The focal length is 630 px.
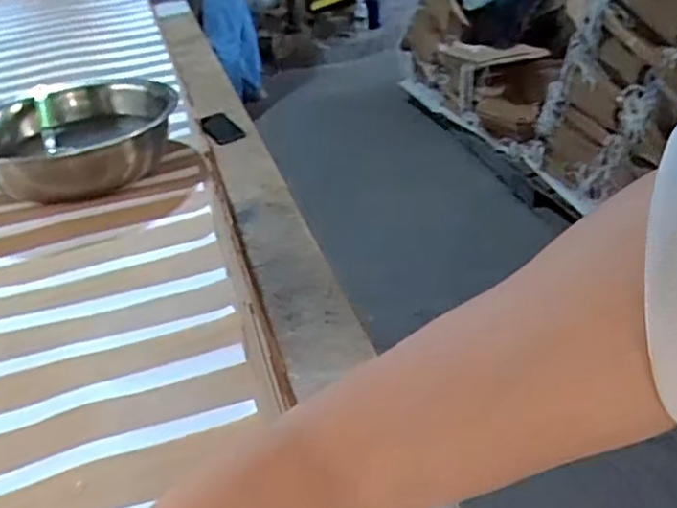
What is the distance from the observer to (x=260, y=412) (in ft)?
2.21

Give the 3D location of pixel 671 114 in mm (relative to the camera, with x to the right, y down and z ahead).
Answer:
(1046, -437, 1956)

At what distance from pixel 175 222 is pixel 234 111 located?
85.6 centimetres

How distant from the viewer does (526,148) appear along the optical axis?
263.6 cm

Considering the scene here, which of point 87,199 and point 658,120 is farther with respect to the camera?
point 658,120

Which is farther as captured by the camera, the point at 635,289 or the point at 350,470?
the point at 350,470

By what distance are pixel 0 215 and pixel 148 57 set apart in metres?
0.89

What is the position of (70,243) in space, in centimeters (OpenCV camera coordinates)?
(-40.8, -1.5, 98.3)

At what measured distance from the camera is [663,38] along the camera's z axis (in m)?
2.21

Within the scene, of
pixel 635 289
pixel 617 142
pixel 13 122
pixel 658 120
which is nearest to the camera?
pixel 635 289

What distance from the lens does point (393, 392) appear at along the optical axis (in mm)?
304

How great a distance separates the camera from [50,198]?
1095mm

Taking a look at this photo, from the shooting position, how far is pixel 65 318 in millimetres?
831

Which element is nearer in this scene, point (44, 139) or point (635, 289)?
point (635, 289)

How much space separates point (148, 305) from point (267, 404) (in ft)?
0.83

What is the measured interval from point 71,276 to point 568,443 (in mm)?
816

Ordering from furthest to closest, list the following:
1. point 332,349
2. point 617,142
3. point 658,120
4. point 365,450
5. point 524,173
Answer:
point 524,173 → point 617,142 → point 658,120 → point 332,349 → point 365,450

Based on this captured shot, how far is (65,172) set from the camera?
1039 millimetres

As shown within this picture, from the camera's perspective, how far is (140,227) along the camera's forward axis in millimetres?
993

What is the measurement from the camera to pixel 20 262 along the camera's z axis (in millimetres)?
974

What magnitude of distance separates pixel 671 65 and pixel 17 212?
1834mm

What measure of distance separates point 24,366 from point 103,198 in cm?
40.0

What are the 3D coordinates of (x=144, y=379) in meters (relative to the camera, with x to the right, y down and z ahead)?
(-0.215, 0.139, 0.713)
